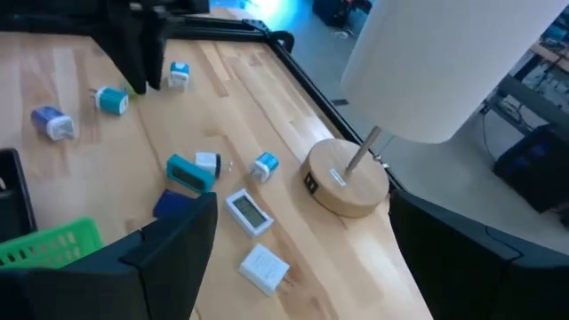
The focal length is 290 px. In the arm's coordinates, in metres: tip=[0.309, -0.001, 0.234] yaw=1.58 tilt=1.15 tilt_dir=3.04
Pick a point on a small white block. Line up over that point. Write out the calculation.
Small white block: at (263, 268)
Spot straight below the gripper: below the picture
Offset right in the picture ≈ 0.026 m
Offset up in the picture ≈ 0.077 m
Picture right, in the arm's axes = (cos(yaw), sin(yaw)) = (cos(1.58), sin(1.58)) = (-0.009, 1.000)
Picture up, in the arm's axes = (-sin(yaw), cos(yaw)) = (-1.000, -0.009)
Move = offset right · picture right + offset up · picture up = 0.026 · (-0.009, 1.000) + 0.077 · (-1.000, -0.009) = (-0.077, 0.025) m
Target = tip + move = (0.309, -0.001) + (-0.077, 0.025) = (0.232, 0.024) m
Distance to move = √((-0.077)² + 0.025²) = 0.081 m
Lined up before moving (within 0.02 m)? 0.081 ≥ 0.02, so no
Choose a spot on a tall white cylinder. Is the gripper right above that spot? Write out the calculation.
Tall white cylinder: at (439, 48)
Spot straight below the gripper: below the picture
Offset right in the picture ≈ 0.128 m
Offset up in the picture ≈ 0.184 m
Picture right, in the arm's axes = (cos(yaw), sin(yaw)) = (cos(1.58), sin(1.58)) = (-0.009, 1.000)
Picture up, in the arm's axes = (-sin(yaw), cos(yaw)) = (-1.000, -0.009)
Move = offset right · picture right + offset up · picture up = 0.128 · (-0.009, 1.000) + 0.184 · (-1.000, -0.009) = (-0.185, 0.126) m
Target = tip + move = (0.309, -0.001) + (-0.185, 0.126) = (0.124, 0.125) m
Distance to move = √((-0.185)² + 0.126²) = 0.224 m
Lined up (within 0.02 m)? 0.224 ≥ 0.02, so no
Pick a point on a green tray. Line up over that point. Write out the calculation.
Green tray: at (48, 248)
Spot straight below the gripper: below the picture
Offset right in the picture ≈ -0.176 m
Offset up in the picture ≈ 0.059 m
Picture right, in the arm's axes = (cos(yaw), sin(yaw)) = (cos(1.58), sin(1.58)) = (-0.009, 1.000)
Picture up, in the arm's axes = (-sin(yaw), cos(yaw)) = (-1.000, -0.009)
Move = offset right · picture right + offset up · picture up = -0.176 · (-0.009, 1.000) + 0.059 · (-1.000, -0.009) = (-0.057, -0.177) m
Target = tip + move = (0.309, -0.001) + (-0.057, -0.177) = (0.252, -0.178) m
Distance to move = √((-0.057)² + (-0.177)²) = 0.186 m
Lined up before moving (within 0.02 m)? 0.186 ≥ 0.02, so no
